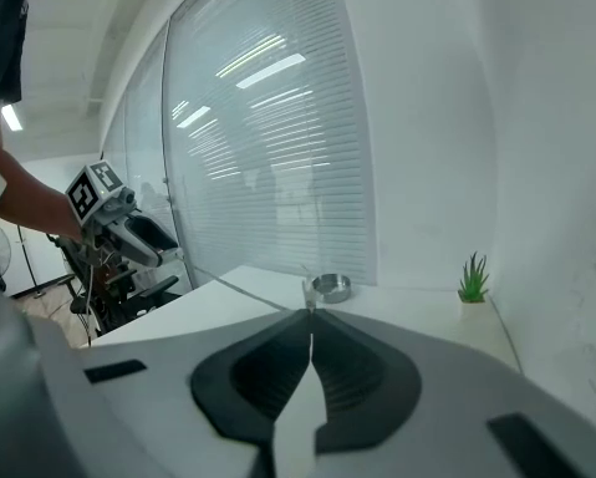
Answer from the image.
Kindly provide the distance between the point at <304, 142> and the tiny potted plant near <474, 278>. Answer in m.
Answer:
approx. 0.523 metres
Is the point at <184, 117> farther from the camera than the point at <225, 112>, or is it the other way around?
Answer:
the point at <184, 117>
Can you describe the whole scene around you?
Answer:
I'm looking across a white table in a bright room, with a round metal container and a green plant in a pale pot towards the back. Behind the table are a white wall and glass panels with blinds, which reflect the ceiling lights. On the left, a person's arm is beside a handheld device with a black-and-white marker cube on it.
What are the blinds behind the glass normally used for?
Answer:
They are normally used to block or control light and give privacy.
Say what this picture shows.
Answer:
It shows a gripper's view of a white table holding a round metal container and a green plant, with a person's arm and a marker-covered device to the left.
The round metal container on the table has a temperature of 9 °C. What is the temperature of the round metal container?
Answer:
9 °C
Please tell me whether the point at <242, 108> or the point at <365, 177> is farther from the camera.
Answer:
the point at <242, 108>
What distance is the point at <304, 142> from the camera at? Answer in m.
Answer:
approx. 0.491 metres
